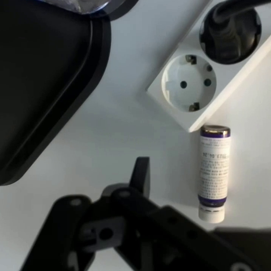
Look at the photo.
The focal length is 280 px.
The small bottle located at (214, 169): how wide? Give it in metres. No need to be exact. 0.02 m
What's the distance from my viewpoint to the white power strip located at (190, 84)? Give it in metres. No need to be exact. 0.21 m
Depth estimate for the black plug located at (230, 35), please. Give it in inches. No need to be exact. 6 in
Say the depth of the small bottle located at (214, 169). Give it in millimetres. 214 mm
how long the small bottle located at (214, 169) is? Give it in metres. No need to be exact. 0.08 m
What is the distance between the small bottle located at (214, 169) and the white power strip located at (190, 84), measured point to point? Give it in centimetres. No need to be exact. 7 cm
